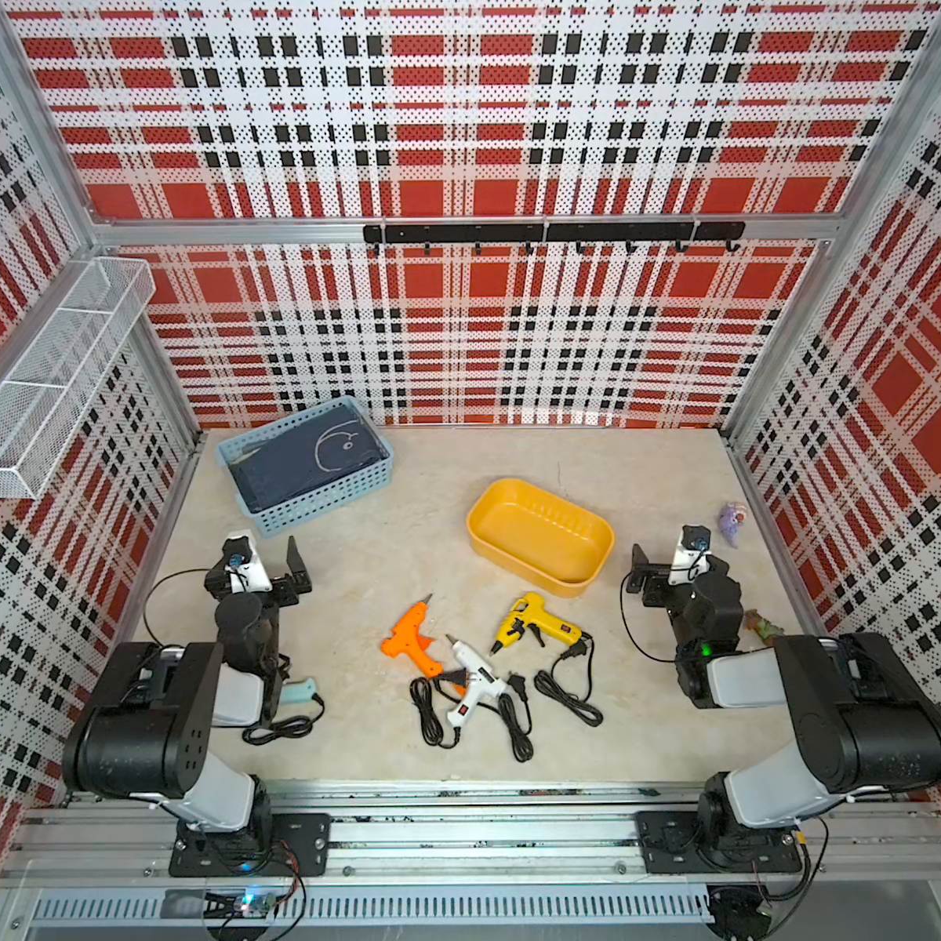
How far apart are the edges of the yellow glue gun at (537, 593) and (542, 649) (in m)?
0.093
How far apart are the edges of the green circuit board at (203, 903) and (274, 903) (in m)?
0.113
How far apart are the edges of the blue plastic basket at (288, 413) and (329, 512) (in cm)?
23.2
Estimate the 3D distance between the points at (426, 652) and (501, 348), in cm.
60.0
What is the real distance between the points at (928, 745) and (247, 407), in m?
1.185
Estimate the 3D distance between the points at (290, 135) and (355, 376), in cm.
46.1
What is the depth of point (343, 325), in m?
1.087
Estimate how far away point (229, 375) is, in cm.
118.0
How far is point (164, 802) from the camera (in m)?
0.508
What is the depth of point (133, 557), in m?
1.065
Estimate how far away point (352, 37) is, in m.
0.733
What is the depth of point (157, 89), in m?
0.776
